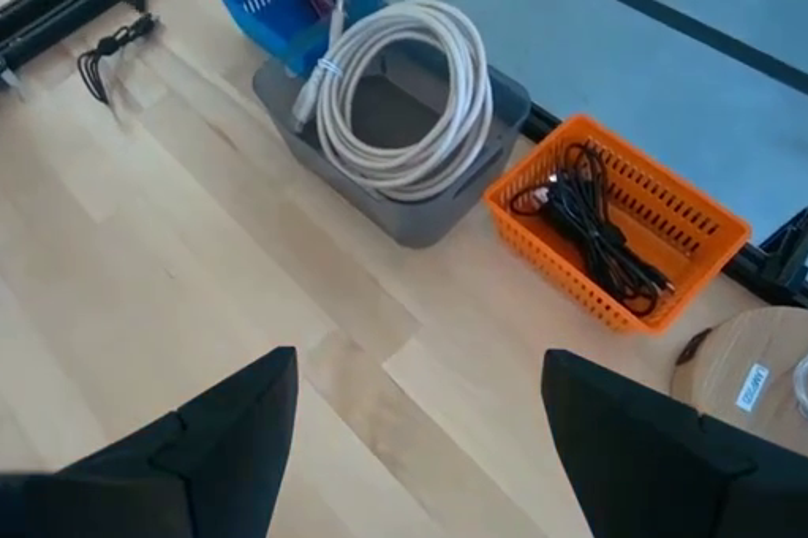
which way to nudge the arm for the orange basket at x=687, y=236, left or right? Right.
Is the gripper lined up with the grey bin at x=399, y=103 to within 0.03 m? Nope.
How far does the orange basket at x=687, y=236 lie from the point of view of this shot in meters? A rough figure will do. ~0.39 m.
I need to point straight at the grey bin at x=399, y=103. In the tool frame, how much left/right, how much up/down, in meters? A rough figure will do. 0.01 m right, 0.04 m up.
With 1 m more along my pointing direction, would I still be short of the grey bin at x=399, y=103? Nope.
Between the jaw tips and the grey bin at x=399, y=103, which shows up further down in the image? The jaw tips.
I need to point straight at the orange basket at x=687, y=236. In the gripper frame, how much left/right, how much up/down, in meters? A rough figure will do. 0.23 m right, 0.05 m down.
